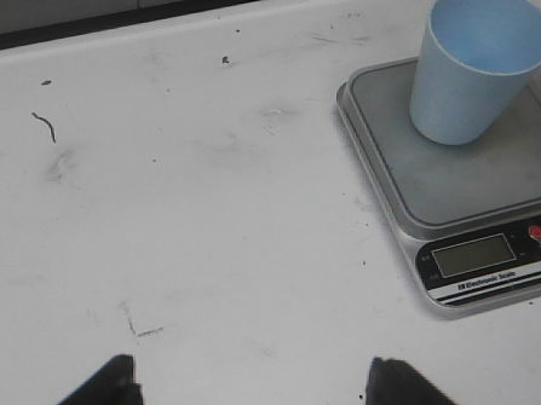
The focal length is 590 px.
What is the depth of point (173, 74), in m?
0.493
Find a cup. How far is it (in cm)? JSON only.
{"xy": [485, 47], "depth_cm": 39.9}
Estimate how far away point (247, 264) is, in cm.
41.6
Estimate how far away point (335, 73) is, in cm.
50.1
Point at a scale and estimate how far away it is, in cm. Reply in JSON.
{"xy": [496, 224], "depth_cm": 41.2}
